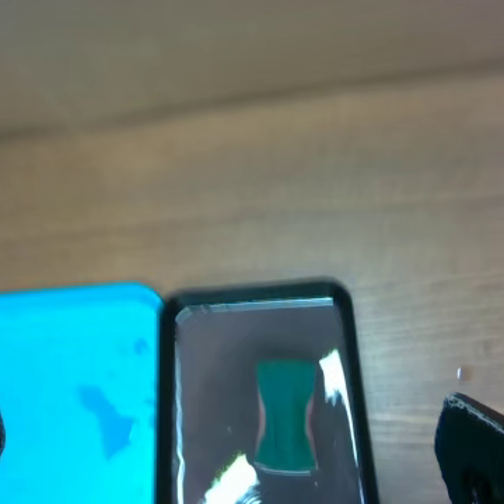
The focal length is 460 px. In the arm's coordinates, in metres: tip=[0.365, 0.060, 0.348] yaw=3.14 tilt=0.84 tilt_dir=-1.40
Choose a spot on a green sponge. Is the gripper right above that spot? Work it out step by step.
Green sponge: pixel (284, 450)
Where the gripper would land: (289, 436)
Offset right in the image ≈ -0.005 m
Offset up in the image ≈ -0.011 m
Image right, in the arm's axes = (cos(yaw), sin(yaw)) = (cos(3.14), sin(3.14)) = (-1.000, 0.002)
Image up, in the arm's axes = (-sin(yaw), cos(yaw)) = (-0.002, -1.000)
Move = offset right × image right + offset up × image up = -0.005 × (-1.000, 0.002) + (-0.011) × (-0.002, -1.000) = (0.005, 0.011) m
New position = tip + move = (0.365, 0.060) + (0.005, 0.011) = (0.370, 0.071) m
Length of the move = √(0.005² + 0.011²) = 0.012 m
Lined up (within 0.02 m)? 0.012 < 0.02, so yes
